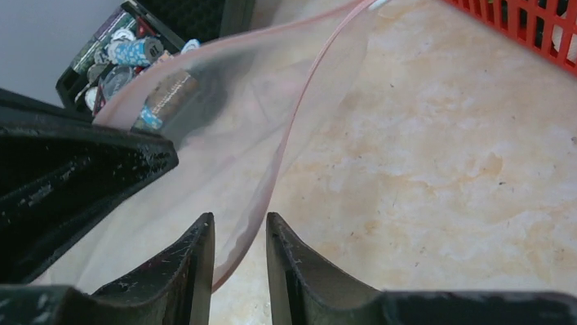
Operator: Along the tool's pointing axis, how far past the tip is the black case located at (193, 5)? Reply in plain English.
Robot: Along where the gripper points, the separation between its tips and the black case located at (193, 5) is 40.8 centimeters.
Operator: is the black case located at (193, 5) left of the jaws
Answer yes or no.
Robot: Yes
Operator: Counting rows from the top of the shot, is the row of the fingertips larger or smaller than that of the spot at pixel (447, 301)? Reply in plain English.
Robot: The row number is smaller for the fingertips.
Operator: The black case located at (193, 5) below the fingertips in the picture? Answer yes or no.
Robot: No.
